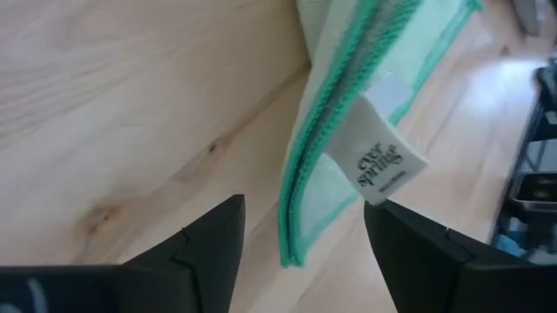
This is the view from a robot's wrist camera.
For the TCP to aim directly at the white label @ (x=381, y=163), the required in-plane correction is 2.0 cm right and 2.6 cm up.
